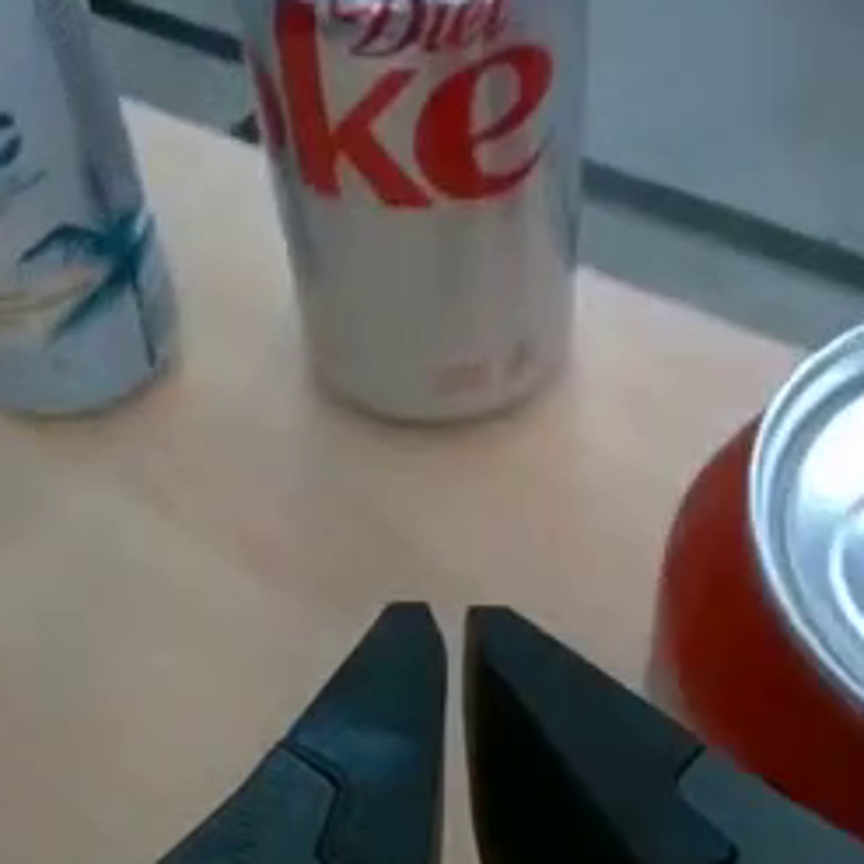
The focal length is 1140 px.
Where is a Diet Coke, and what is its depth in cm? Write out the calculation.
Position in the image: (407, 134)
Edges: (264, 136), (578, 136)
Span in the image = 578 - 264 = 314 px
Real span ≈ 6.0 cm
Distance = focal length * real span / span in the image = 1140 * 6.0 / 314 = 21.8 cm
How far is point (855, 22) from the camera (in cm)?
198.3
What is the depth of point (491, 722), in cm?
8.9
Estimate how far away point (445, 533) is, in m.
0.250
